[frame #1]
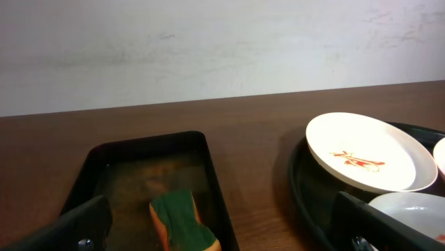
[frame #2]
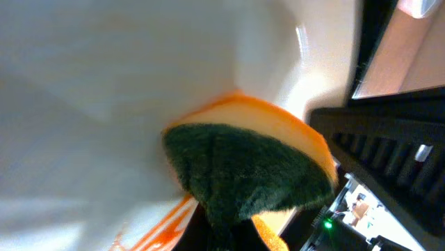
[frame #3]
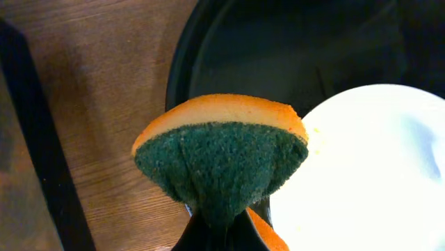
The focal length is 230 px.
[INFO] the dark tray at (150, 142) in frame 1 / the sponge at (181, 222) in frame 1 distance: 18 cm.
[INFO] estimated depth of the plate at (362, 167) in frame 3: 20 cm.
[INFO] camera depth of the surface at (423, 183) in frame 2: 8 cm.
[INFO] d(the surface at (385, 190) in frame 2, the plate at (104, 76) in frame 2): 11 cm.
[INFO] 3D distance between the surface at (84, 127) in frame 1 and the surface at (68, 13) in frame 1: 25 cm.
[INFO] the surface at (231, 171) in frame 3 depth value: 7 cm.
